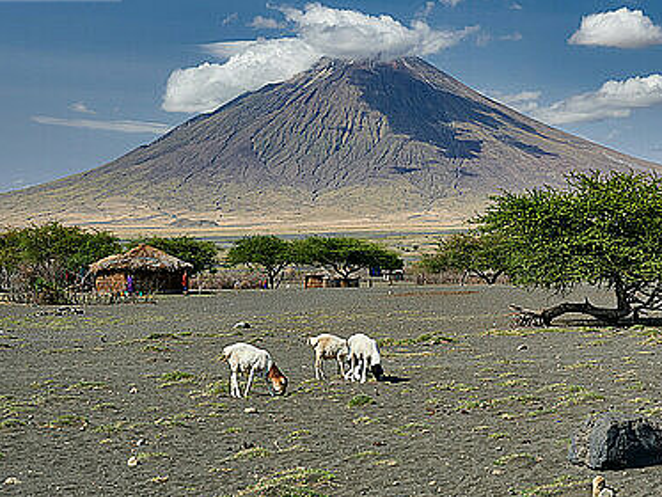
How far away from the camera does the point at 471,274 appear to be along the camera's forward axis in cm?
7735

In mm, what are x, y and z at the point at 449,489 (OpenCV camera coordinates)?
(1341, 2705, 10074)

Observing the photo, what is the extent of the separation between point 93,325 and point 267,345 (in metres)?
12.1

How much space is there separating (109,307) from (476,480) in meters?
40.7

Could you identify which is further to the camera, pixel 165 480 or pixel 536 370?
pixel 536 370

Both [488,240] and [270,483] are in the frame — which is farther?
[488,240]

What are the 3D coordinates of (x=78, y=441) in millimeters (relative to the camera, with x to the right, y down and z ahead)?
(-3635, 2784, 13287)

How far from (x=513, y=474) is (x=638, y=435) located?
1.51 m

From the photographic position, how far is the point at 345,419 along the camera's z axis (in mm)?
14326

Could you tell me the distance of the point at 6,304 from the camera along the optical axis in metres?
50.1

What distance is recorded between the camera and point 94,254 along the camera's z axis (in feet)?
258

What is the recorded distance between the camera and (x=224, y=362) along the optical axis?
22.5 m

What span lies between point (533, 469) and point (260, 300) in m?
45.8

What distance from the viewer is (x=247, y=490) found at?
10154 millimetres

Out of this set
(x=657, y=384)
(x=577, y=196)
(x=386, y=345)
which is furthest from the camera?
(x=577, y=196)

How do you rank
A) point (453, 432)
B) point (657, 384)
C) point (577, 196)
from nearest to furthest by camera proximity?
1. point (453, 432)
2. point (657, 384)
3. point (577, 196)

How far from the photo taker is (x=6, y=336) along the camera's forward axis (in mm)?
31602

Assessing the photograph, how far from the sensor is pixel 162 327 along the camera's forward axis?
35.7 metres

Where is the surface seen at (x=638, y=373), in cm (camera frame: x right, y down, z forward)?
(635, 259, 1823)

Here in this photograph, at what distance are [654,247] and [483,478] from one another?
21.9 meters

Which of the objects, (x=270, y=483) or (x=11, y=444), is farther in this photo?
(x=11, y=444)

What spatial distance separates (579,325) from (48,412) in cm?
2108

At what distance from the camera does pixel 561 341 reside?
26222 millimetres
